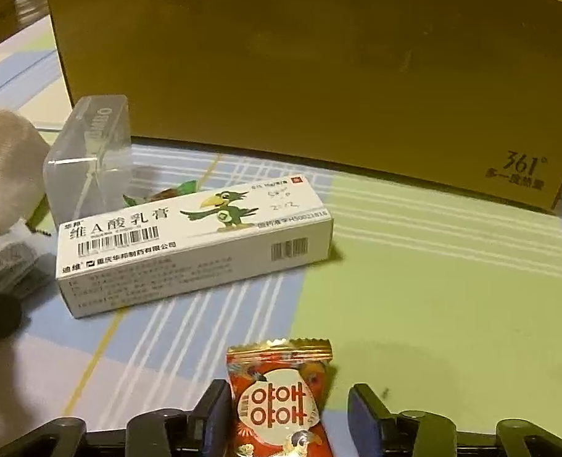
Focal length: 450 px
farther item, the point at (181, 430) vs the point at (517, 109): the point at (517, 109)
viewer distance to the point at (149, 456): 7.4 centimetres
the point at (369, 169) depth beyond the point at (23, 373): 10.4 centimetres
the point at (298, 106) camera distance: 25.5 centimetres
